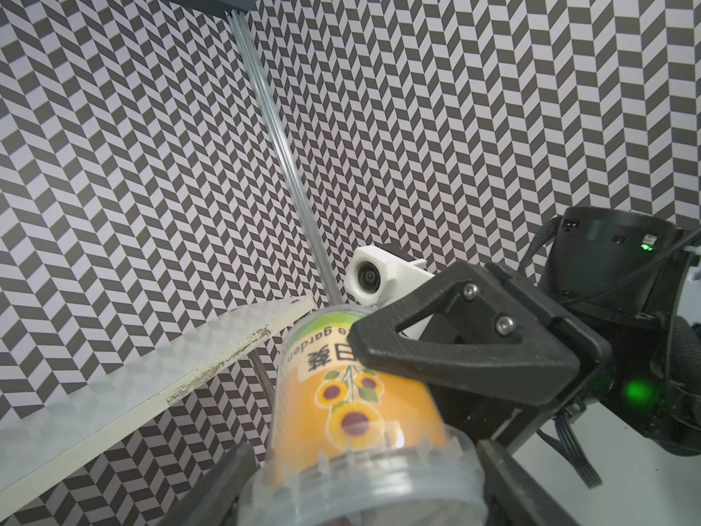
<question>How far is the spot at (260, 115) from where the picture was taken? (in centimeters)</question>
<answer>around 78.9 centimeters</answer>
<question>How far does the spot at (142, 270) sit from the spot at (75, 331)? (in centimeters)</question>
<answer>around 13.0 centimeters</answer>
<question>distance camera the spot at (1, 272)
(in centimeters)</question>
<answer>around 41.7 centimeters</answer>
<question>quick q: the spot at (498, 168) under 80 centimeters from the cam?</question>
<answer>yes</answer>
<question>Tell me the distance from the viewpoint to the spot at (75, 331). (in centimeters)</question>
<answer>around 46.1 centimeters</answer>
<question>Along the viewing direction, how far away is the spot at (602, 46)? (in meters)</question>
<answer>around 0.458 meters</answer>
